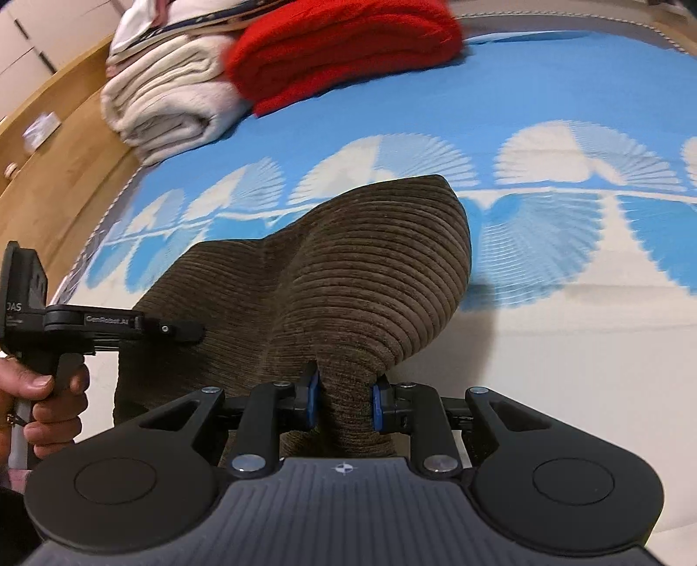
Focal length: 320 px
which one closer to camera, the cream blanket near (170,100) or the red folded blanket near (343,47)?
red folded blanket

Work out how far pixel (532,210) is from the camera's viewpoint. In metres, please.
0.337

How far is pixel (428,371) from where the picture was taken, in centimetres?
28.8

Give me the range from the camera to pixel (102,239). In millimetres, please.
871

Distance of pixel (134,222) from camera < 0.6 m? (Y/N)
N

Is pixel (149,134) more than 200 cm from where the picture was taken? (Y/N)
N

